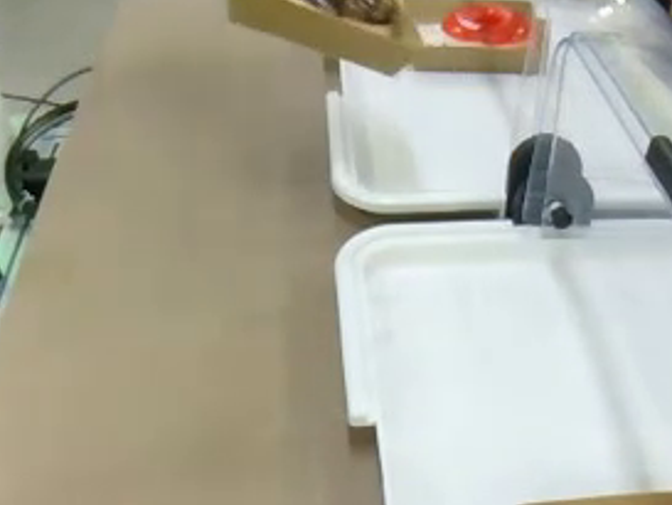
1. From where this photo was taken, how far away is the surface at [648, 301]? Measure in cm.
About 58.1 centimeters.
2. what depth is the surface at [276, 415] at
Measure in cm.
About 52.2 centimeters.
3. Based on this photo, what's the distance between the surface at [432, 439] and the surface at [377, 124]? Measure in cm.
About 35.8 centimeters.
